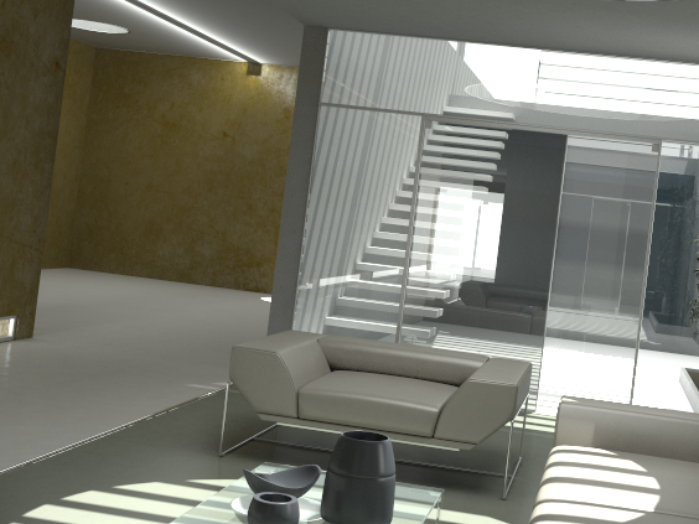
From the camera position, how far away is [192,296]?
14.3m

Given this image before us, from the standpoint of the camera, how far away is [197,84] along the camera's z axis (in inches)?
639

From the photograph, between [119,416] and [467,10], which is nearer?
[119,416]

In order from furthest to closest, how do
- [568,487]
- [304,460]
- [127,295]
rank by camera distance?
[127,295] > [304,460] > [568,487]

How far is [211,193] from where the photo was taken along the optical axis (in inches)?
638

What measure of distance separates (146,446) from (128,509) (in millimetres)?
1157

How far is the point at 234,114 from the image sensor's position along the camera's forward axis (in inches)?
635

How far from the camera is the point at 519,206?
26.4 feet

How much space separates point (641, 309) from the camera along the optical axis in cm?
783

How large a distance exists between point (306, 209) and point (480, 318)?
5.14 feet

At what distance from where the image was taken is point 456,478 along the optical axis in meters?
5.77

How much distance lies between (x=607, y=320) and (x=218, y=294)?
8068mm

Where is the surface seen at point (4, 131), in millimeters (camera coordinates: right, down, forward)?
(-2558, -977, 8442)

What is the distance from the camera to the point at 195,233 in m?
16.3

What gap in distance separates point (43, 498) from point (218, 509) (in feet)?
3.36

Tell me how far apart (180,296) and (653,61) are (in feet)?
26.0

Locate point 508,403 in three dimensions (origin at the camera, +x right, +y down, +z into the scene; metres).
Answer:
(0.78, 0.69, 5.39)

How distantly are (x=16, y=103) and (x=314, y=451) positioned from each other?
405 centimetres

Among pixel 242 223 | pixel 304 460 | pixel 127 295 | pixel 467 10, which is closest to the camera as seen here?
pixel 304 460

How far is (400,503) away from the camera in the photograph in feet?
14.4

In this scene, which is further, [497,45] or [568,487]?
[497,45]

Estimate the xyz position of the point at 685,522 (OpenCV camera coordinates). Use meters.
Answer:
(1.12, 0.87, 3.62)

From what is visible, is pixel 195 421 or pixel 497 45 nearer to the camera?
pixel 195 421
